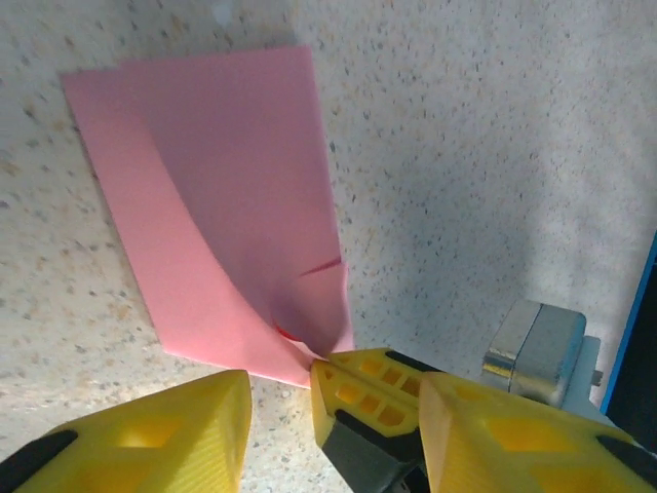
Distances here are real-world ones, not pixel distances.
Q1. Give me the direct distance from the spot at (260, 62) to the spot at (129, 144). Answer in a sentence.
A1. They're about 6.2 centimeters apart.

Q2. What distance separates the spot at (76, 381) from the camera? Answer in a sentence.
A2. The camera is 14.5 centimeters from the spot at (76, 381).

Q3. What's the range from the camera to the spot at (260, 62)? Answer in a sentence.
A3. The spot at (260, 62) sits about 16.4 centimeters away.

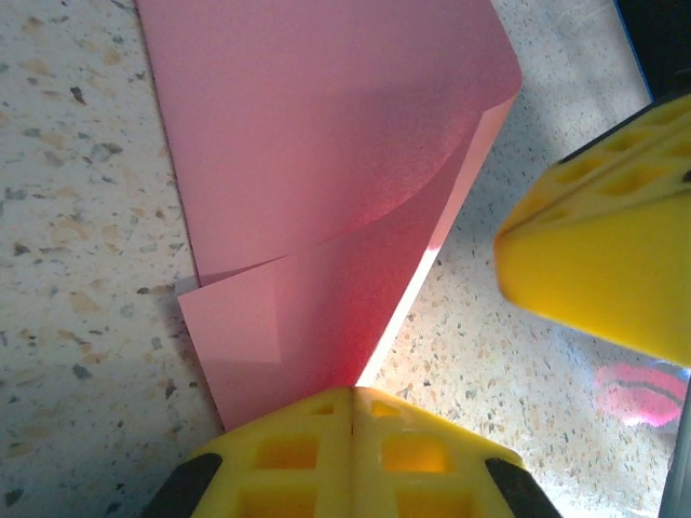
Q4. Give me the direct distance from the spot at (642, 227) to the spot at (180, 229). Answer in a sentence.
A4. They're about 8.8 centimeters apart.

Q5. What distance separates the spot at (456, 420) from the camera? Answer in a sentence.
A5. The camera is 13.0 centimeters from the spot at (456, 420).

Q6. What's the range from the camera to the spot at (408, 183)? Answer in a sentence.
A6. The spot at (408, 183) sits about 12.9 centimeters away.

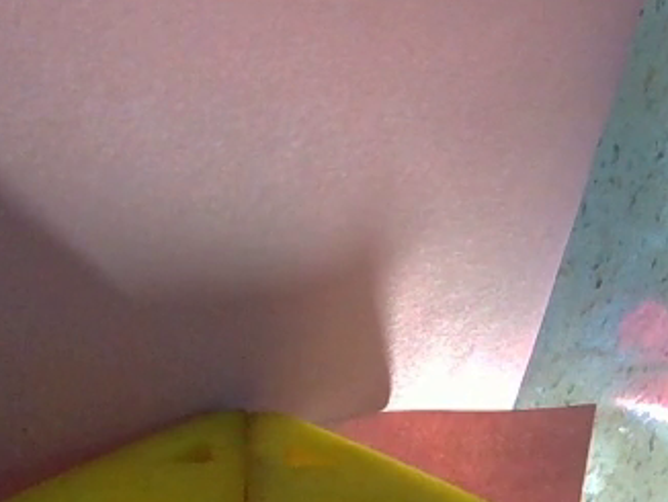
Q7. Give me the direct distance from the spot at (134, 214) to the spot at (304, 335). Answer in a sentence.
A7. They're about 3.2 centimeters apart.

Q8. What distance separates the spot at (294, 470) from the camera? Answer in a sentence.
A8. The camera is 7.8 centimeters from the spot at (294, 470).

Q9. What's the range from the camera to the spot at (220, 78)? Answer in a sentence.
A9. The spot at (220, 78) sits about 7.4 centimeters away.

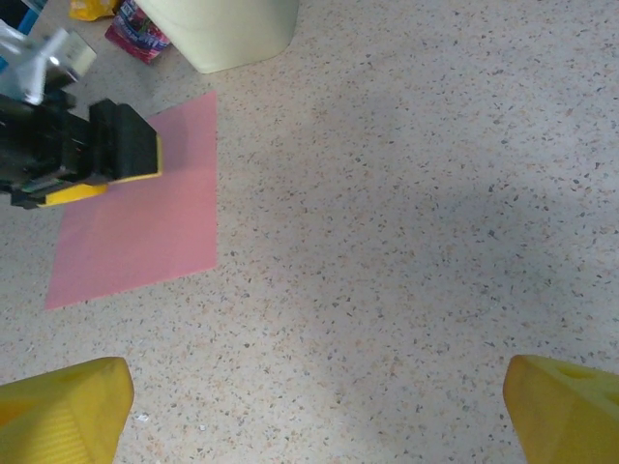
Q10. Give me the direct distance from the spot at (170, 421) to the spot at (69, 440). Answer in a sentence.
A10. They're about 22.6 centimeters apart.

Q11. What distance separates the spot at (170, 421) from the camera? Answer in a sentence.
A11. The camera is 27.1 centimeters from the spot at (170, 421).

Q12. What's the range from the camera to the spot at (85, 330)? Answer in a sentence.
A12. The spot at (85, 330) sits about 33.3 centimeters away.

